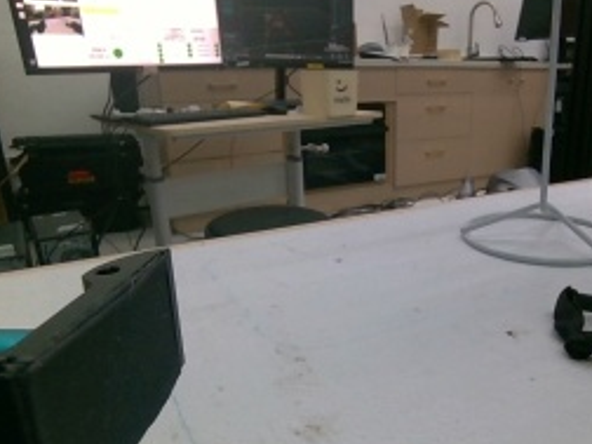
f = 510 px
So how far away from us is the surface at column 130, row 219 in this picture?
2.71m

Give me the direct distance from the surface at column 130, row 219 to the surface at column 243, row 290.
2.50m

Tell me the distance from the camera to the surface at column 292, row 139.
2.12m

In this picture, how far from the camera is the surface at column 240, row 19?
1.88m

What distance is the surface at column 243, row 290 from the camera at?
0.35m

